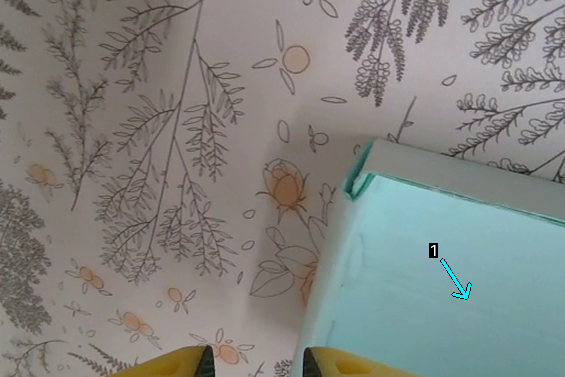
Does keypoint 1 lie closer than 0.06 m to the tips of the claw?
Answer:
no
